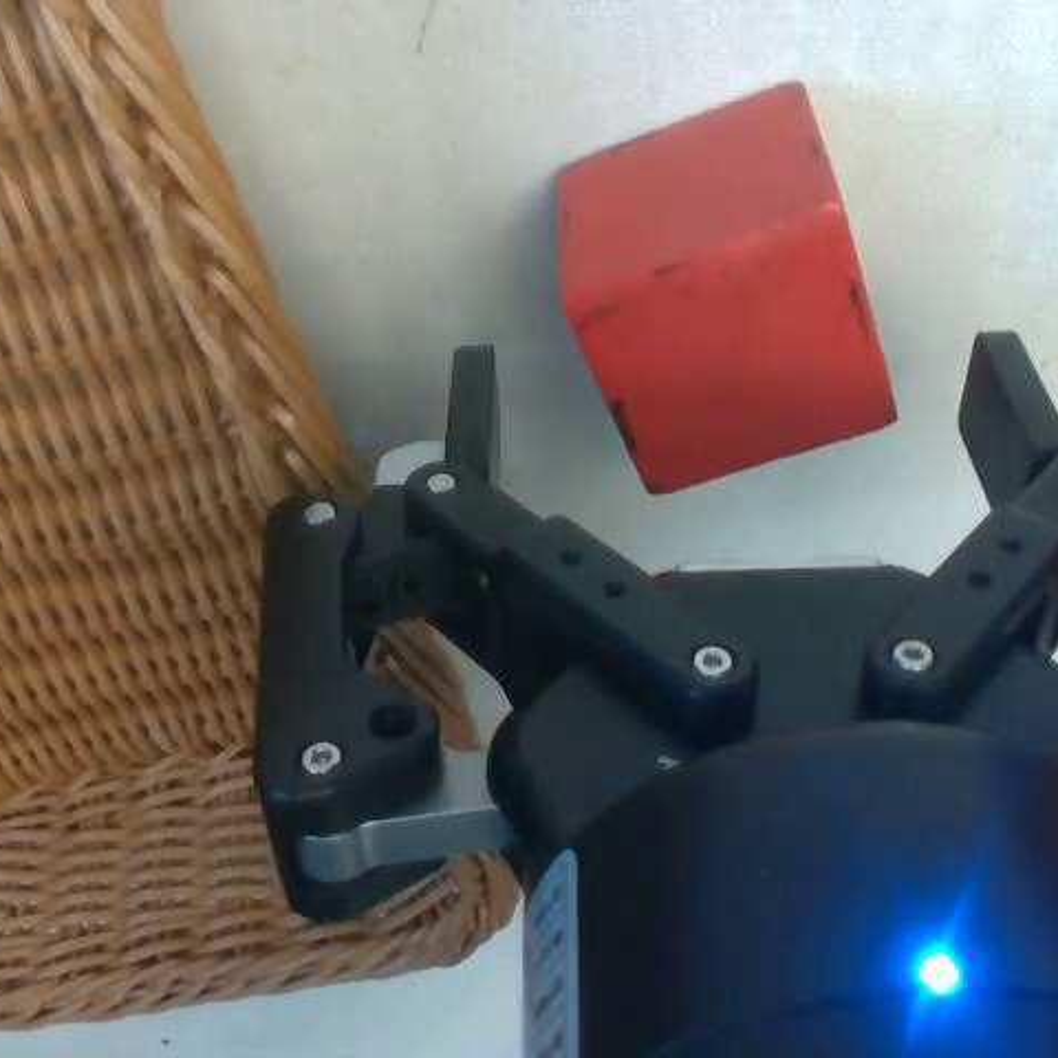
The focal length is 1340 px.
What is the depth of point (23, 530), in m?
0.302
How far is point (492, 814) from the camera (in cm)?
14.2
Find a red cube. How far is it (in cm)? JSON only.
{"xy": [724, 281], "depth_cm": 21.9}
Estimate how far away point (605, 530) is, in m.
0.320
